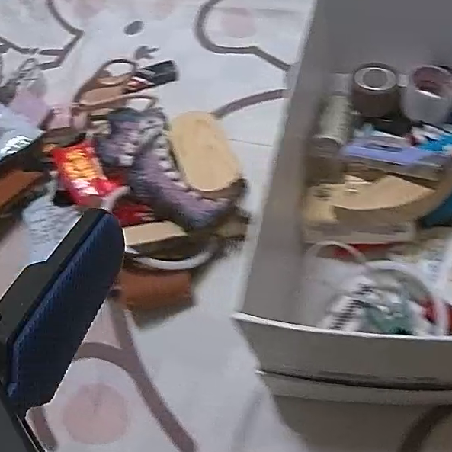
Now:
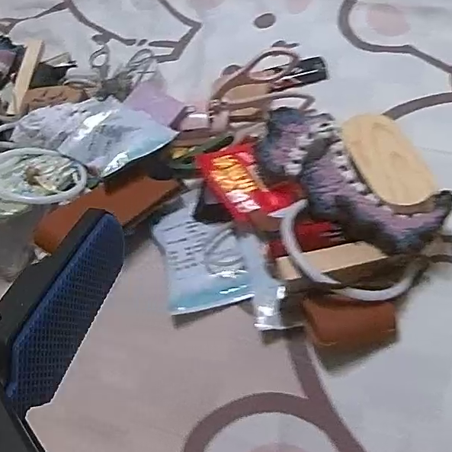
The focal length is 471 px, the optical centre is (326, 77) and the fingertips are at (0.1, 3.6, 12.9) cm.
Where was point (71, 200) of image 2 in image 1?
out of view
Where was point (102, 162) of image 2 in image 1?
out of view
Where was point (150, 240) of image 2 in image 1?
[20, 220]
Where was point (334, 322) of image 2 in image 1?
[136, 285]
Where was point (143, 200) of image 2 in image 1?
[16, 188]
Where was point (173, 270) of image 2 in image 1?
[32, 244]
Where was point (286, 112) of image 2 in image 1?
[122, 112]
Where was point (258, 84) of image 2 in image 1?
[110, 88]
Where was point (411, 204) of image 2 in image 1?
[214, 190]
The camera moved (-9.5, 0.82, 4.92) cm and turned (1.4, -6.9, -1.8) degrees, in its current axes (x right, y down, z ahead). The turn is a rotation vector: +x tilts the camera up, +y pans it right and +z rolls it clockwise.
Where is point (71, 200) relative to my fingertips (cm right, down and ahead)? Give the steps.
In image 1: out of view, so can't triangulate
Depth by eye ~ 28.7 cm
Right of the camera ~ -17.8 cm
Down from the camera ~ 8.6 cm
From the fingertips = (right, down, depth) - fingertips = (-17.8, 8.6, 28.7) - (0.1, 3.6, 12.9) = (-17.9, 5.0, 15.8) cm
Would closing now pinch that exact spot? no
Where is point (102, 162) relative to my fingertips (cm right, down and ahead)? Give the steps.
In image 1: out of view, so can't triangulate
Depth by eye ~ 31.7 cm
Right of the camera ~ -16.6 cm
Down from the camera ~ 6.4 cm
From the fingertips = (right, down, depth) - fingertips = (-16.6, 6.4, 31.7) - (0.1, 3.6, 12.9) = (-16.7, 2.8, 18.8) cm
Would closing now pinch that exact spot? no
